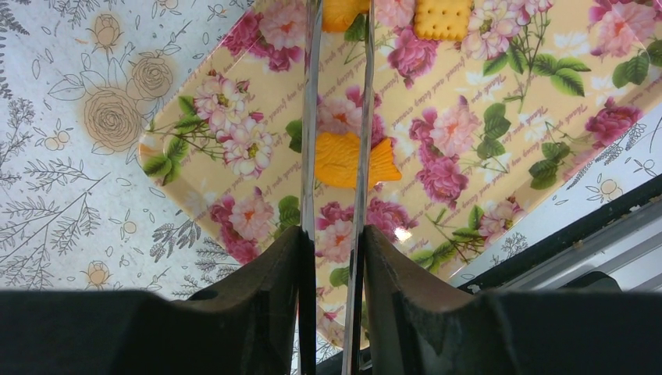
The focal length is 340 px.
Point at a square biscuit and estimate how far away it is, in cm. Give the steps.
Pixel: (442, 30)
Opposite edges: (415, 18), (468, 20)
Size in the image = √((468 - 415)² + (20 - 18)²) = 53 px
Physical size ≈ 3.2 cm
Depth = focal length · physical size / size in the image = 340 · 3.2 / 53 = 20.5 cm
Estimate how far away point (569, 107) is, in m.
0.220
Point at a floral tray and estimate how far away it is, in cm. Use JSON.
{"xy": [504, 105], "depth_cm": 21.9}
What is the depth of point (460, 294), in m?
0.075
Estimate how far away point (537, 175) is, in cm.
22.8
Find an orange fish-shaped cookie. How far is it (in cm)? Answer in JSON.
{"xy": [336, 148], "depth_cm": 20.8}
